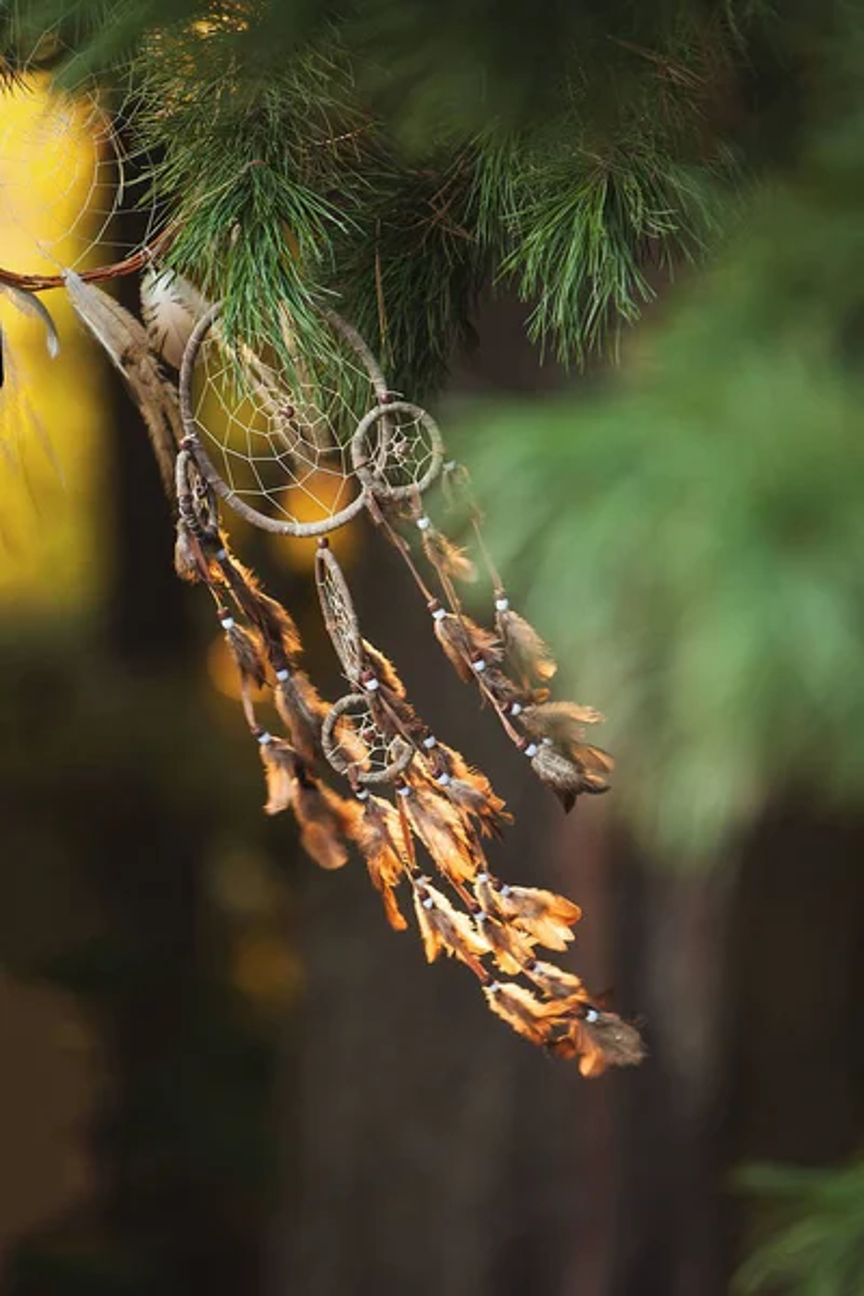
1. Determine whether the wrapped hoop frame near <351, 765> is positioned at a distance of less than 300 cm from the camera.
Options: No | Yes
Yes
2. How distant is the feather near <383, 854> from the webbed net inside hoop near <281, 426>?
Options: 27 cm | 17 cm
27 cm
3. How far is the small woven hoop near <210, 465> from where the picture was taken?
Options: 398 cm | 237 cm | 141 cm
141 cm
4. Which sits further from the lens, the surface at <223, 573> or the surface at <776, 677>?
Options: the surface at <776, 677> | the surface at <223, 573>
the surface at <223, 573>
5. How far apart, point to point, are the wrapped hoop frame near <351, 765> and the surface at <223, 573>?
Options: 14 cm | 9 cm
14 cm
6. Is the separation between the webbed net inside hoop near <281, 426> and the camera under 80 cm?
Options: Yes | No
No
